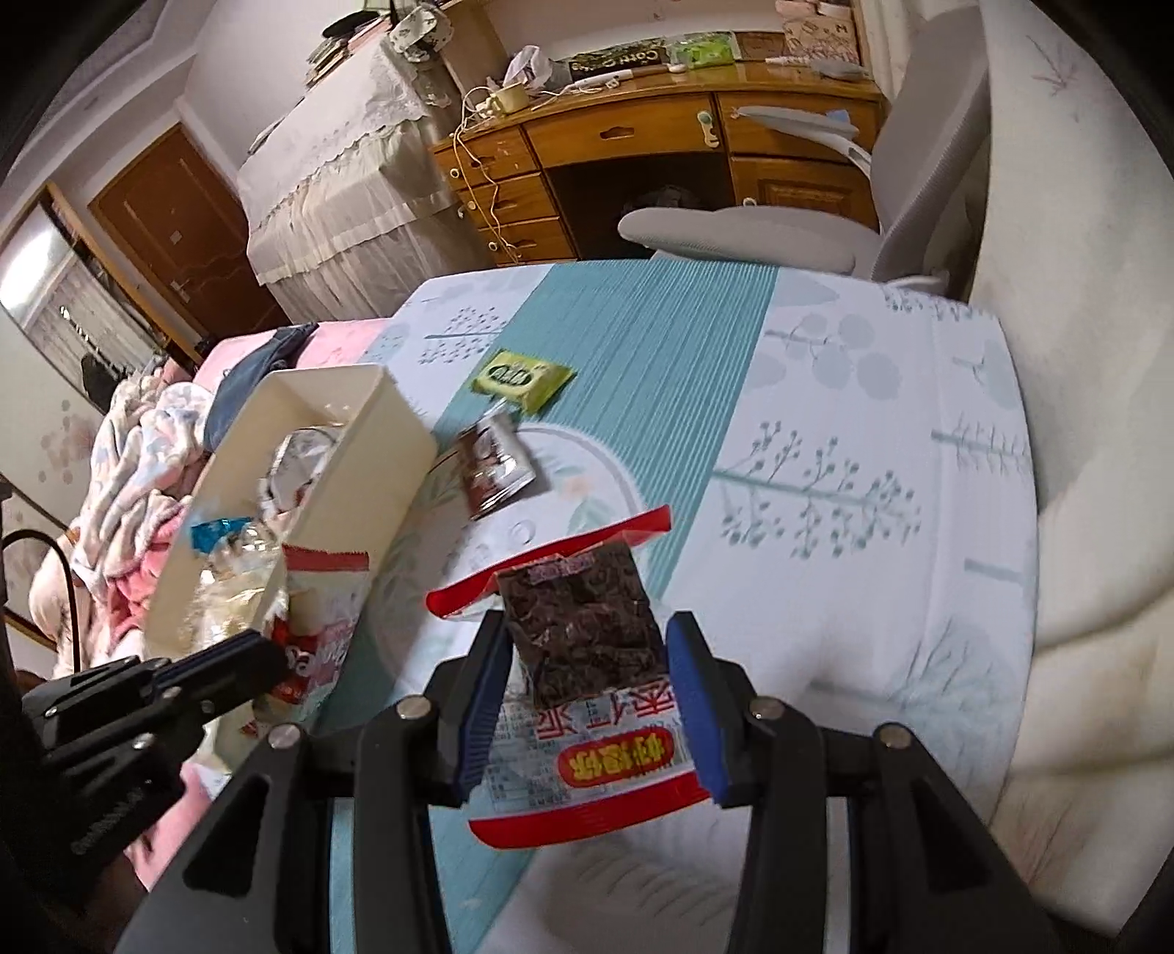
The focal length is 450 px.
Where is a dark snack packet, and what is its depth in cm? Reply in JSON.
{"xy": [580, 632], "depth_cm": 11.4}
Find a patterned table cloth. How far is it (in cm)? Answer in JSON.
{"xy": [844, 410], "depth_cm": 23.9}
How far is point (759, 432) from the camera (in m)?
0.253
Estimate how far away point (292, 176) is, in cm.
117.3
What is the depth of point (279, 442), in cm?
40.0
